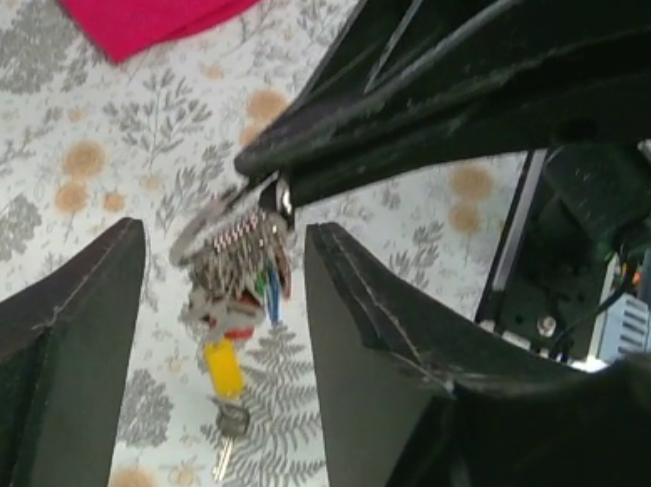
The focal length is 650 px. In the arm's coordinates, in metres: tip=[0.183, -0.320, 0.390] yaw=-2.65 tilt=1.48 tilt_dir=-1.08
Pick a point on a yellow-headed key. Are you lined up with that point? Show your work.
Yellow-headed key: at (220, 355)
Going straight down, the gripper lands at: (217, 482)
Offset right in the image ~ 0.001 m
Offset up in the image ~ 0.088 m
Image right, in the arm's axes = (cos(yaw), sin(yaw)) = (cos(-2.65), sin(-2.65)) = (-0.882, -0.472)
Image up, in the arm's axes = (-sin(yaw), cos(yaw)) = (0.472, -0.882)
Move = offset right * image right + offset up * image up = 0.001 * (-0.882, -0.472) + 0.088 * (0.472, -0.882) = (0.041, -0.078) m
Goal = tip + move = (0.183, -0.320) + (0.041, -0.078) = (0.224, -0.398) m
Distance to move = sqrt(0.041**2 + (-0.078)**2) = 0.088 m
Lined up (within 0.02 m)? 0.088 >= 0.02, so no
